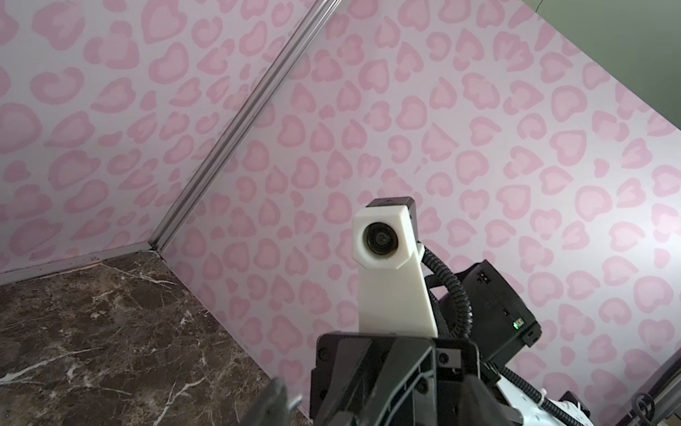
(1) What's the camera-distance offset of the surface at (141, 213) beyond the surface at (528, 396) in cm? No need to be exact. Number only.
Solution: 46
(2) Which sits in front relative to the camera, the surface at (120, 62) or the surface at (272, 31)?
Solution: surface at (120, 62)
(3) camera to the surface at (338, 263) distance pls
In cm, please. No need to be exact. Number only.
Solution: 84
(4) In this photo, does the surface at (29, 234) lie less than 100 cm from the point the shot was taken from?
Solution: Yes.
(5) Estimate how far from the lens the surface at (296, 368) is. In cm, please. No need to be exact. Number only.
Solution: 89
